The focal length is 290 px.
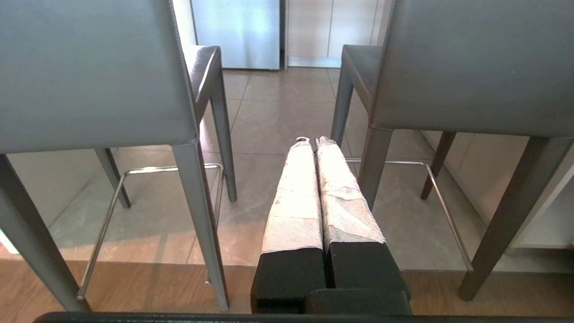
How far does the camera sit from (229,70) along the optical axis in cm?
219.1

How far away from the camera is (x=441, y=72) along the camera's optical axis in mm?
452

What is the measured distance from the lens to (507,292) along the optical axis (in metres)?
0.814

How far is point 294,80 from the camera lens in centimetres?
205.7

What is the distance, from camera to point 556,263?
0.896 metres

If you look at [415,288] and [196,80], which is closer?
[196,80]

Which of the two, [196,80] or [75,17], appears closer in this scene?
[75,17]

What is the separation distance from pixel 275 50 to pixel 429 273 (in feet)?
5.888

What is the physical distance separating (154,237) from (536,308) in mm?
1136

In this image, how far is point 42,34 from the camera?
33.0 cm

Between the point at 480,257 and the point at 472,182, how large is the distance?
1.247 ft

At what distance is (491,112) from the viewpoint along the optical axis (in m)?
0.488

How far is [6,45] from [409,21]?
1.692 feet

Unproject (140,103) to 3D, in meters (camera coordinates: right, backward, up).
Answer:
(-0.205, -0.395, 0.086)

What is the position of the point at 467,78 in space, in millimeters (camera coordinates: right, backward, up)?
(285, -456, 140)

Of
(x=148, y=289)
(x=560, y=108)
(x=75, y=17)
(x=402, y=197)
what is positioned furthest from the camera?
(x=402, y=197)

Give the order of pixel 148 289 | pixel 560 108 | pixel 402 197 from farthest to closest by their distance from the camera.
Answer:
pixel 402 197 > pixel 148 289 > pixel 560 108

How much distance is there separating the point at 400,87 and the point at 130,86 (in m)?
0.403

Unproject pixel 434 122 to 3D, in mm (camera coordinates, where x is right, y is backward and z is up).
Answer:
(256, -504, 77)

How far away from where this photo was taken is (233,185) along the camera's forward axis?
1025 millimetres

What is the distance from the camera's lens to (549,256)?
35.93 inches

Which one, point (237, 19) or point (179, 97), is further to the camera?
point (237, 19)

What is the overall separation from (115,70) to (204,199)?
0.250 m
